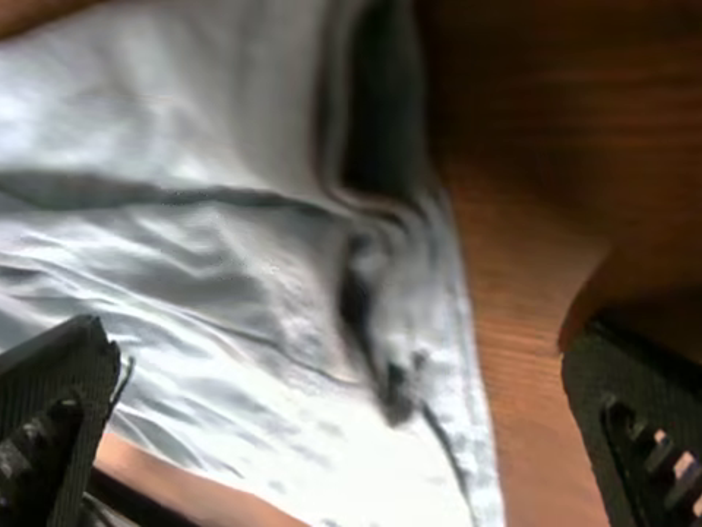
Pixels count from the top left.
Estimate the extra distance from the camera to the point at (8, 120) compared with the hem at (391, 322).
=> 43mm.
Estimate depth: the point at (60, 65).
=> 122mm.
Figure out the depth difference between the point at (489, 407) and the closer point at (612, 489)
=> 33mm.
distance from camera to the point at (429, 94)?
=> 81mm.
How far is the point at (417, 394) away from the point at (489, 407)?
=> 18mm.
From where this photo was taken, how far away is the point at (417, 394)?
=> 119mm.
